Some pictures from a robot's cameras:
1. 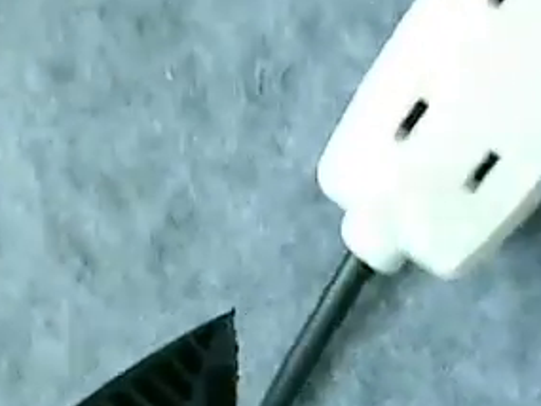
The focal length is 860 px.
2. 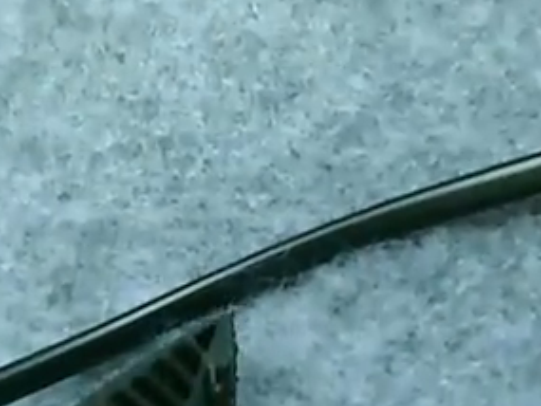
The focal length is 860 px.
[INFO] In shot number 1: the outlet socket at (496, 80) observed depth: 11.5 cm.
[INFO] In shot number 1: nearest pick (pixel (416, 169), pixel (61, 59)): Pixel (416, 169).
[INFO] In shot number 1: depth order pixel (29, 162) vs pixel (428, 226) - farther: Pixel (29, 162).
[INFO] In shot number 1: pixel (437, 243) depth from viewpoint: 12.5 cm.
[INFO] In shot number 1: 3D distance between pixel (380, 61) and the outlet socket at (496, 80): 1.7 cm.
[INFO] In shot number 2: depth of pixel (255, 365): 12.5 cm.
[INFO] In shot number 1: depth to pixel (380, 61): 12.3 cm.
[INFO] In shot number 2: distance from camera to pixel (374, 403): 12.2 cm.
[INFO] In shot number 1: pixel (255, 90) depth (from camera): 14.8 cm.
